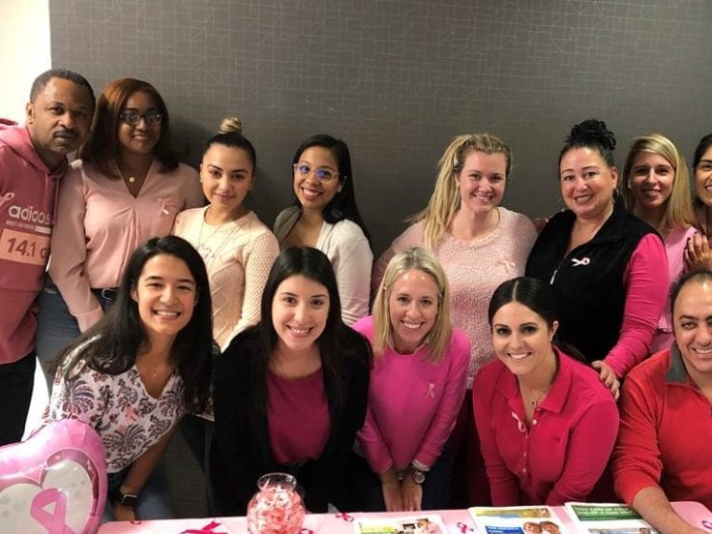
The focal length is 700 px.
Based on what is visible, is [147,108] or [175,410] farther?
[147,108]

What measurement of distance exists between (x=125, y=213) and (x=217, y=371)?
2.47 ft

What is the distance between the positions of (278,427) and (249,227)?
2.45 feet

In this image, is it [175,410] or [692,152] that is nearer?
[175,410]

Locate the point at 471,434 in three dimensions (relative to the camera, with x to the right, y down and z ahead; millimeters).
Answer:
(404, 586, 2407)

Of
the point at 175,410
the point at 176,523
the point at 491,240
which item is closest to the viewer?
the point at 176,523

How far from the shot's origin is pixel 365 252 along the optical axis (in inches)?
98.7

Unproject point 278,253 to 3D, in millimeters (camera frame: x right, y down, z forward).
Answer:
(-272, -45, 2481)

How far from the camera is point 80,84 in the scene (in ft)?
7.53

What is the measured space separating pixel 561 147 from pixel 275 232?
48.3 inches

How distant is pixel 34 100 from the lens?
2.31 m

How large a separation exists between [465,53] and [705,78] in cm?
104

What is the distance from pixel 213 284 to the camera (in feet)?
7.96

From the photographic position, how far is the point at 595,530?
1.67m

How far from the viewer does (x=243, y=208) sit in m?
2.60

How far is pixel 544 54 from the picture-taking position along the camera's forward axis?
2.79m

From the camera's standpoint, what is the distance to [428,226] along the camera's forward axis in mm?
2530

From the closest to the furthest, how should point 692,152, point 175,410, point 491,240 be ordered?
point 175,410, point 491,240, point 692,152

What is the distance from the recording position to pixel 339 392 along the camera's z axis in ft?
6.72

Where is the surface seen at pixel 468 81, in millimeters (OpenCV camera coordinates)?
(452, -741, 2793)

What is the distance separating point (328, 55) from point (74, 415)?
161 centimetres

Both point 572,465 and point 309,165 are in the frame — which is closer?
point 572,465

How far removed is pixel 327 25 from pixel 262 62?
0.28 m
